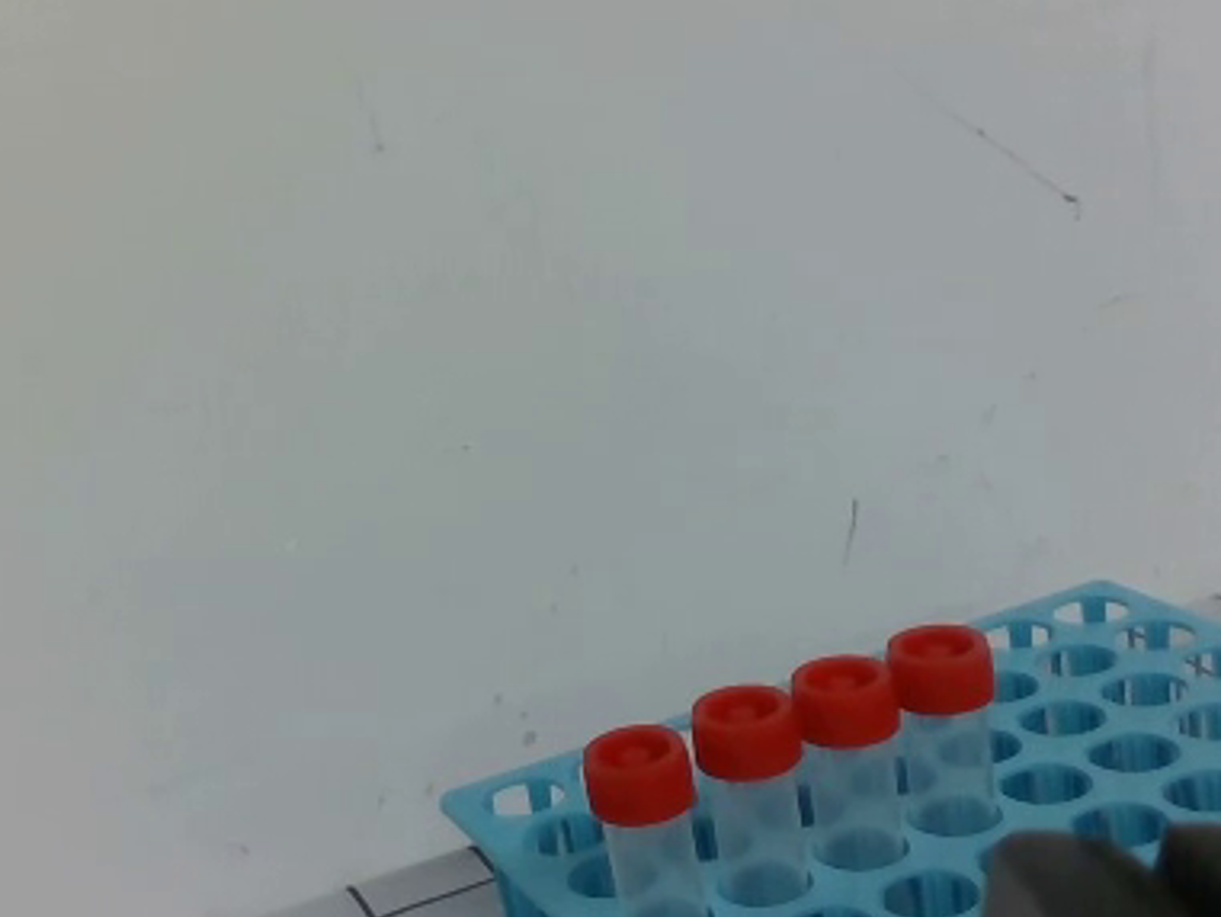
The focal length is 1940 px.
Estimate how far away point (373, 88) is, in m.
0.61
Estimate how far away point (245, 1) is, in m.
0.59
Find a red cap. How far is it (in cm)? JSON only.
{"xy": [639, 767], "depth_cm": 49.8}
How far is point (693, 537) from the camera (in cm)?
69.0
